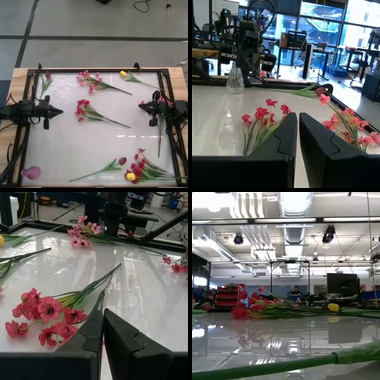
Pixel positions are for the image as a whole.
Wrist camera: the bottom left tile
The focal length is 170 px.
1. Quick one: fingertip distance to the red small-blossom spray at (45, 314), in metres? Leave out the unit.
0.156
